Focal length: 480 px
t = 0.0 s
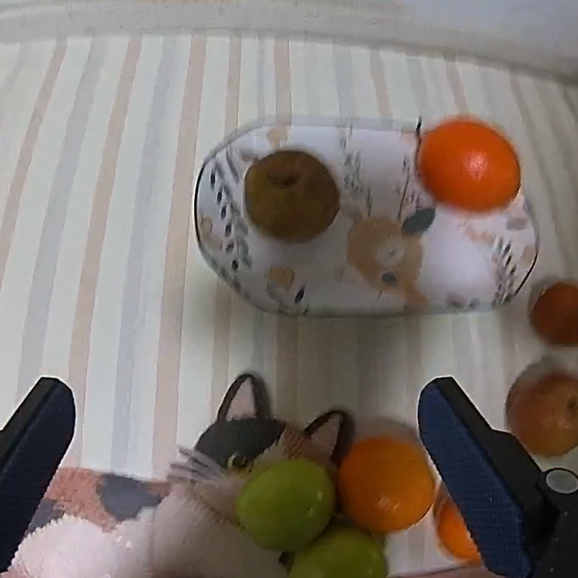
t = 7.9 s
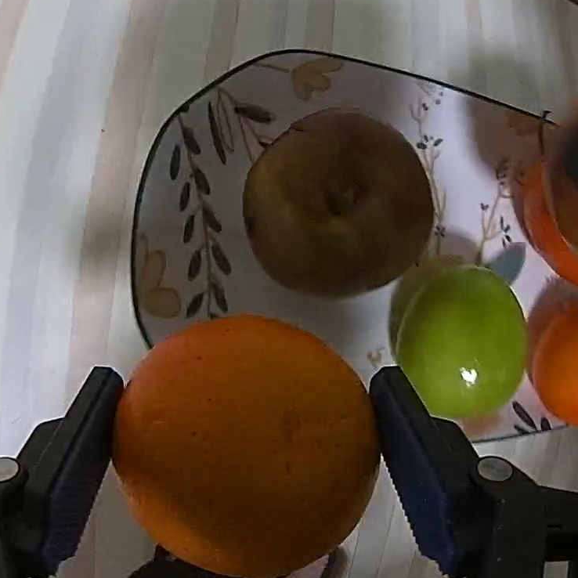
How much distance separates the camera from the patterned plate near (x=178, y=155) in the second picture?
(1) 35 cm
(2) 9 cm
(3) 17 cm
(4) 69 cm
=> (3) 17 cm
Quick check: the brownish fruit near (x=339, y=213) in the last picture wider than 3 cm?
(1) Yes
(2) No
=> (1) Yes
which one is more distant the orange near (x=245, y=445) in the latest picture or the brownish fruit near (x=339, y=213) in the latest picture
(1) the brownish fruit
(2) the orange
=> (1) the brownish fruit
